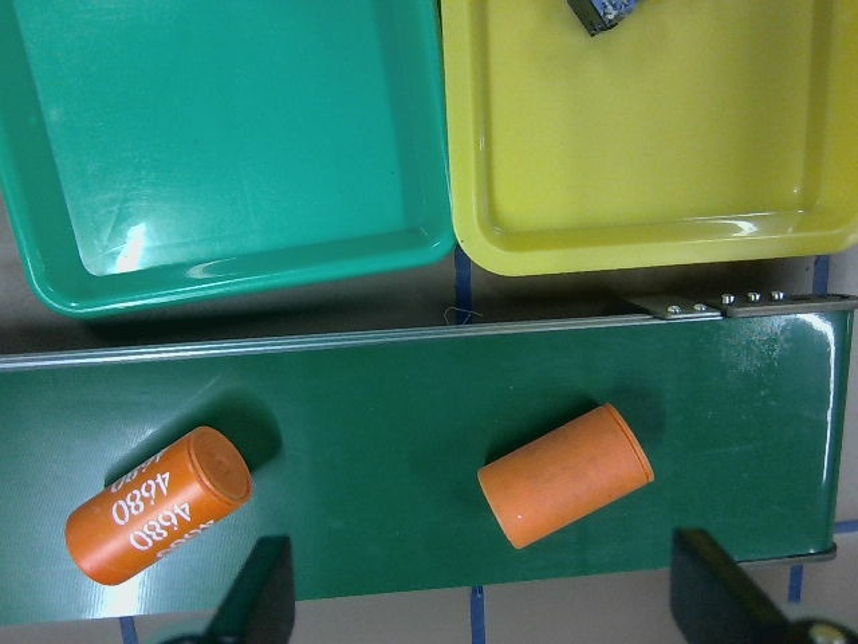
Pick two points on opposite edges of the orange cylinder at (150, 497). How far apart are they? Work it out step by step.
Real size ~ 4.4 cm
Edge pixels: (133, 471), (181, 544)
Apparent size = sqrt((181 - 133)**2 + (544 - 471)**2) = 87 px
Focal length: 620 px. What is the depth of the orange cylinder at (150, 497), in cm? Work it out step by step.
Depth = focal length * real size / apparent size = 620 * 4.4 / 87 = 31.4 cm
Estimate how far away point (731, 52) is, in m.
0.37
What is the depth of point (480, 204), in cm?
36.1
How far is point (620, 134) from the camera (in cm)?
37.8
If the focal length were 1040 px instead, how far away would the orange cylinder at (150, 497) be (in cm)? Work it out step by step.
Depth = focal length * real size / apparent size = 1040 * 4.4 / 87 = 52.6 cm
